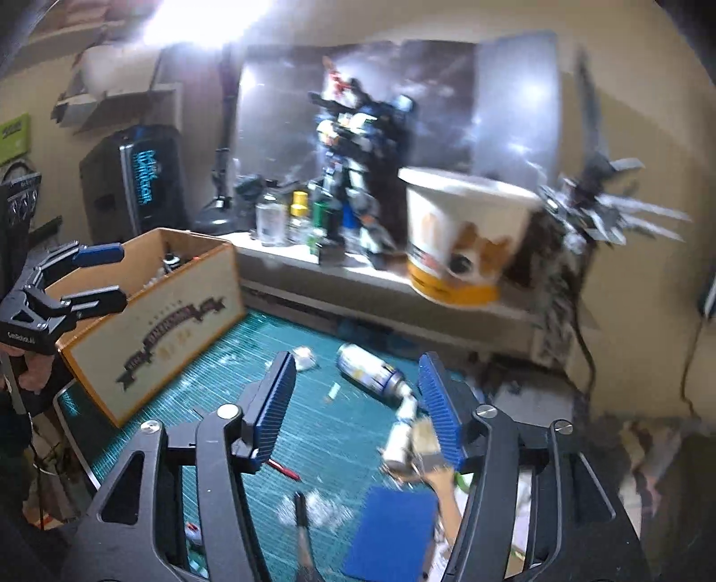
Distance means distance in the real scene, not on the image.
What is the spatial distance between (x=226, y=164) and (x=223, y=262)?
9.06 inches

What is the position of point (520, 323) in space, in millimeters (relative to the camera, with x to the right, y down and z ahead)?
(289, 62, 422)

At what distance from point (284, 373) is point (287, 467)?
0.25 meters

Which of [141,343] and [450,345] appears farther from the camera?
[450,345]

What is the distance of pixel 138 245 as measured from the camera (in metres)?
0.47

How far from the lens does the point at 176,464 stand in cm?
5.8

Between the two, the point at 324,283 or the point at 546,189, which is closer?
the point at 546,189

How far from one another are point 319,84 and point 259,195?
0.831 ft

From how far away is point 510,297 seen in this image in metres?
0.34

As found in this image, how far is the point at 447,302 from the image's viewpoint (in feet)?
1.04

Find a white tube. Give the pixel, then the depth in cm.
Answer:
(398, 439), 28.4 cm

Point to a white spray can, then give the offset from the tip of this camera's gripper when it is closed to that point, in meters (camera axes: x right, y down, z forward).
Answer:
[372, 372], offset (0.021, 0.077, 0.233)

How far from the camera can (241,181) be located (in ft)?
1.42

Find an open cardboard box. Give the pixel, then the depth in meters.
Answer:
[148,331], 0.302 meters

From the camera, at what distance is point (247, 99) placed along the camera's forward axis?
403 mm

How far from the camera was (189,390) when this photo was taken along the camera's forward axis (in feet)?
1.13

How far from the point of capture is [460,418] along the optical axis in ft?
0.24

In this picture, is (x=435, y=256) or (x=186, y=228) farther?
(x=186, y=228)

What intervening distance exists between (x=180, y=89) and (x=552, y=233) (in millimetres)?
905

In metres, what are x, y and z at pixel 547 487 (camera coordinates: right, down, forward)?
(0.052, 0.054, 0.047)

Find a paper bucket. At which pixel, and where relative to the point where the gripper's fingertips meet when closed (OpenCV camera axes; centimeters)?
[466, 242], offset (11.4, -8.5, 14.1)
